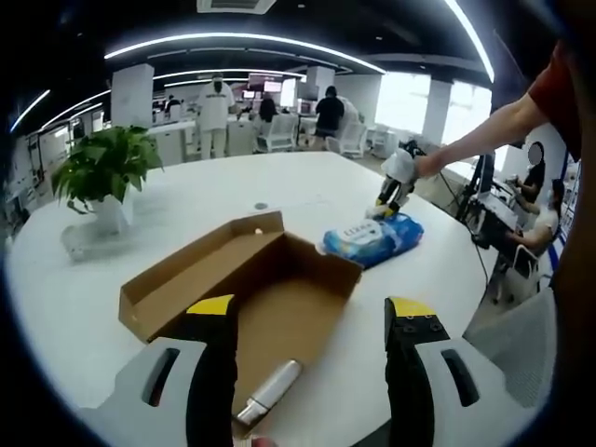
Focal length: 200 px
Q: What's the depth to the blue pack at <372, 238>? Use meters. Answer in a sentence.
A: Seen from the camera, the blue pack at <372, 238> lies at a depth of 0.393 meters.
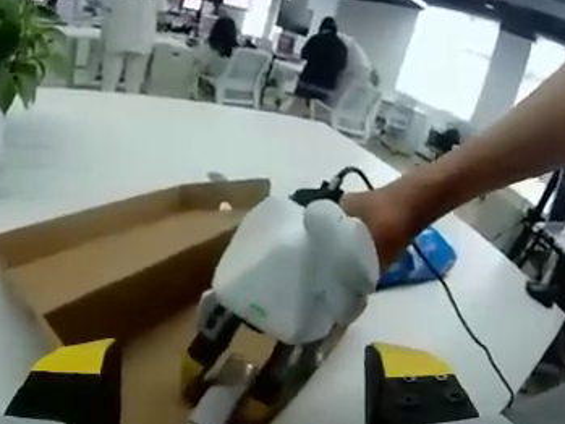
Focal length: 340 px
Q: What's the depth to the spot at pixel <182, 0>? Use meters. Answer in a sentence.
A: Seen from the camera, the spot at pixel <182, 0> lies at a depth of 5.135 meters.
